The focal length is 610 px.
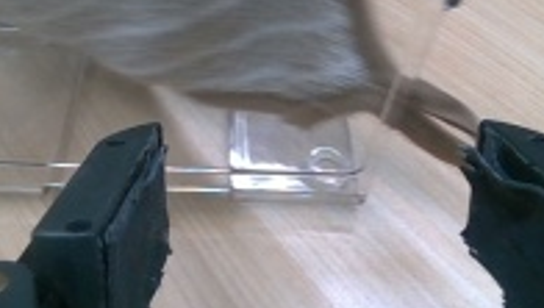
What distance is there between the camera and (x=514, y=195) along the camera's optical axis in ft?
0.274

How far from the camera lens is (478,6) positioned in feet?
0.903

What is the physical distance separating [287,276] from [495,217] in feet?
0.322

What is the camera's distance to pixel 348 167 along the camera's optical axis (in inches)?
8.20

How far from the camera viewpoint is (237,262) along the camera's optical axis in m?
0.181

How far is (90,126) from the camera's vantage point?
0.207m

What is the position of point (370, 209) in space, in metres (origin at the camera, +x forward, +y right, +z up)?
(0.198, 0.032, -0.018)

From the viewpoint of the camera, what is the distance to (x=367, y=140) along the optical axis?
217mm

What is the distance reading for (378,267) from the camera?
185mm

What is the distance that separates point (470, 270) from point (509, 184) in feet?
0.363

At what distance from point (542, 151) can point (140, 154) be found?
0.191ft

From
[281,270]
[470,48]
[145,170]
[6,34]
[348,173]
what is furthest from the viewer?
[470,48]

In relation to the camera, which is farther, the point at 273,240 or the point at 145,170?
the point at 273,240

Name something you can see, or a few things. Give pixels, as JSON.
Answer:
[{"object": "cloth", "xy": [223, 40]}]

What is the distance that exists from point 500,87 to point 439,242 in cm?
8.4

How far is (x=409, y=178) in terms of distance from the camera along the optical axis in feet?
0.682

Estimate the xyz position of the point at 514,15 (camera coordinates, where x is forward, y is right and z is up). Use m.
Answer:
(0.274, 0.112, 0.064)

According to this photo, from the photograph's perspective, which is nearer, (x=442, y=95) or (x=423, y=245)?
(x=423, y=245)
